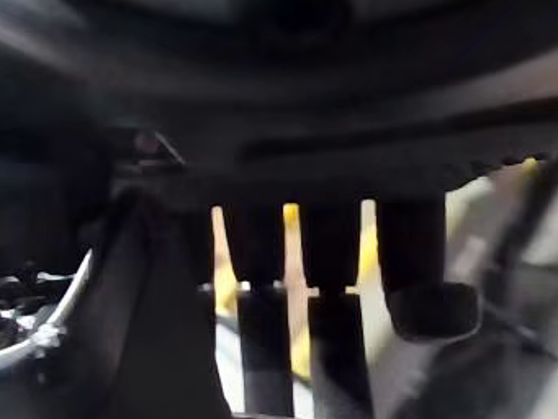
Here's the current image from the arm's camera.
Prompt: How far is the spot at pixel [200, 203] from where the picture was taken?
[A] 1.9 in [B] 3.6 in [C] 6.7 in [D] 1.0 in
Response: [B] 3.6 in

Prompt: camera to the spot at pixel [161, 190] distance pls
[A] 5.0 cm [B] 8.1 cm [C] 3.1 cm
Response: [B] 8.1 cm

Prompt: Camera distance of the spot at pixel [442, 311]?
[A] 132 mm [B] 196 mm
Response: [A] 132 mm

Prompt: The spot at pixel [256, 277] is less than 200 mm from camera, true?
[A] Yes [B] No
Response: [A] Yes

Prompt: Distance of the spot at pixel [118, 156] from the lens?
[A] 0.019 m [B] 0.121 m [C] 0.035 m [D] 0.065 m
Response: [D] 0.065 m

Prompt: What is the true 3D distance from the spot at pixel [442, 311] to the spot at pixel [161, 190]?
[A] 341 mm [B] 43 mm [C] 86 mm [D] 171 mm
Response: [C] 86 mm

